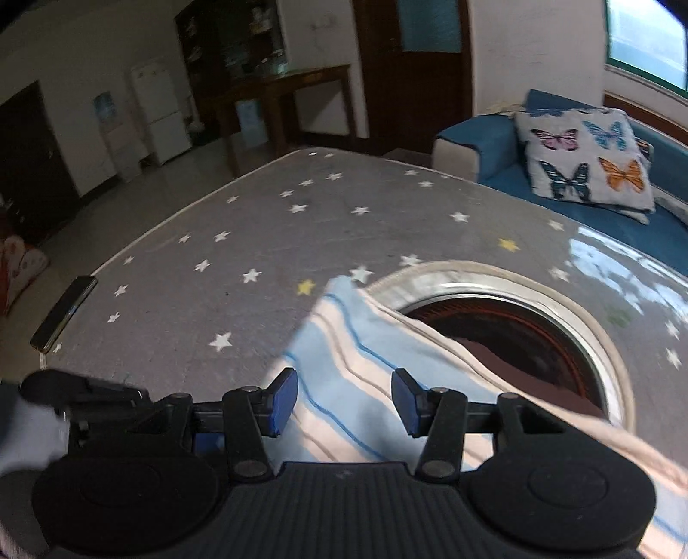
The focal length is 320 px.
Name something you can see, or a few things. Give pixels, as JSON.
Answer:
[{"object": "dark phone", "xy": [64, 318]}]

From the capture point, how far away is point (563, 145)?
3.195ft

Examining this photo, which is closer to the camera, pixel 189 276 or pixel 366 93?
pixel 189 276

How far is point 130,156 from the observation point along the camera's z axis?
3255 millimetres

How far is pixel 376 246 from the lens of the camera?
1.256 ft

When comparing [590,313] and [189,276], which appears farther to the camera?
[189,276]

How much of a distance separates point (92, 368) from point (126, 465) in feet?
1.133

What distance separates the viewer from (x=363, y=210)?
1.473 feet

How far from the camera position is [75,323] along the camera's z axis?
1.137 ft

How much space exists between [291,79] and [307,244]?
186.7 centimetres

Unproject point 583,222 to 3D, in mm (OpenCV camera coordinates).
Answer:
(870, -277, 899)

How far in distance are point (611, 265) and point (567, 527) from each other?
0.425 metres

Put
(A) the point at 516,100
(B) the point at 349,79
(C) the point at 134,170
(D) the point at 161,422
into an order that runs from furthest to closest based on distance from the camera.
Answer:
(C) the point at 134,170 > (B) the point at 349,79 > (A) the point at 516,100 > (D) the point at 161,422

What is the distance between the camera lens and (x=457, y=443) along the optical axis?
64 mm

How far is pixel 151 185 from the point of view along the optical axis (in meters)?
2.920

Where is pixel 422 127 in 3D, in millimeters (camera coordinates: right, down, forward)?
(568, -1244, 2049)

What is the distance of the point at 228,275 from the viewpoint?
0.382m

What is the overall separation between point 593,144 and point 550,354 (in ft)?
4.164
